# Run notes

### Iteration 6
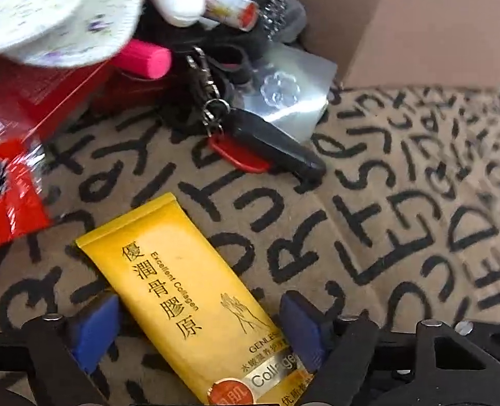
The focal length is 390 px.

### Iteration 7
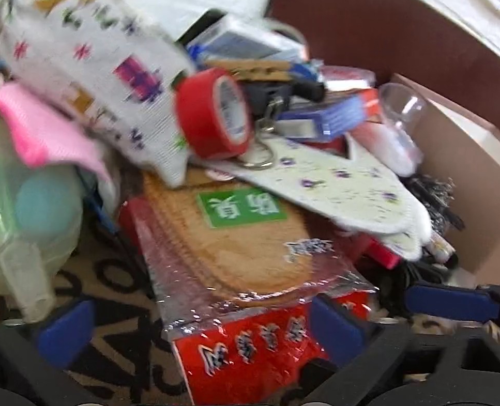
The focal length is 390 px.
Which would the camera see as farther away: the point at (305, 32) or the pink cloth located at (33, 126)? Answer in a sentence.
That would be the point at (305, 32).
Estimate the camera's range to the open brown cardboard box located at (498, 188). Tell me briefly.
Looks like 13.3 inches.
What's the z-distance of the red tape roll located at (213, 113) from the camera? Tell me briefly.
Roughly 7.2 inches.
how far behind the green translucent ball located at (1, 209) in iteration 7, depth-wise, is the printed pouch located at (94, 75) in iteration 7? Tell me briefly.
1.1 inches.
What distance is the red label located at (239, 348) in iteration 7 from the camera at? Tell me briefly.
Depth: 5.9 inches.
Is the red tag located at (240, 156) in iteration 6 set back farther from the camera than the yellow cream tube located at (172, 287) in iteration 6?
yes
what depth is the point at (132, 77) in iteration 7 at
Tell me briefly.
6.7 inches.
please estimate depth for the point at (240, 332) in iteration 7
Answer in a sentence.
I'd say 6.0 inches.
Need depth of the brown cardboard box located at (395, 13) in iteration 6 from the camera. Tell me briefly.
Around 9.4 inches.
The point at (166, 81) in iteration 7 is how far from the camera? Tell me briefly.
7.1 inches.
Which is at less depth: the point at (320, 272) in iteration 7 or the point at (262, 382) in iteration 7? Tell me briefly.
Going with the point at (262, 382) in iteration 7.
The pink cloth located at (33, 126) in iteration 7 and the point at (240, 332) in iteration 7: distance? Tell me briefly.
Just about 4.7 inches.
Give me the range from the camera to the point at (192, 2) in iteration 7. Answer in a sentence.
It's roughly 17.9 inches from the lens.
